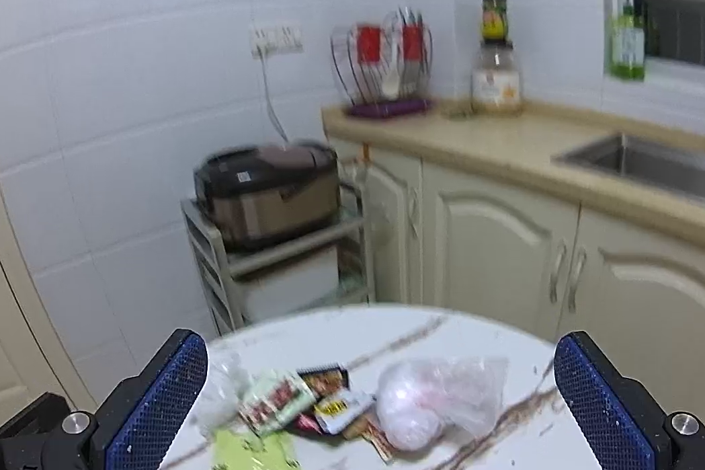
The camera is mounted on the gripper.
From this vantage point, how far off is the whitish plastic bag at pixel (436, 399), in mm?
Looks like 362 millimetres.
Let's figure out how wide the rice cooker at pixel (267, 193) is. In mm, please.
Best guess: 246 millimetres.
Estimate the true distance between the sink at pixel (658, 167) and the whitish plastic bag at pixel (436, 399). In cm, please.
Estimated: 91 centimetres.
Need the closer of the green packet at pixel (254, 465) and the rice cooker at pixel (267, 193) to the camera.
The green packet, I think.
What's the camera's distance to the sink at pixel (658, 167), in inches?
Somewhere near 35 inches.
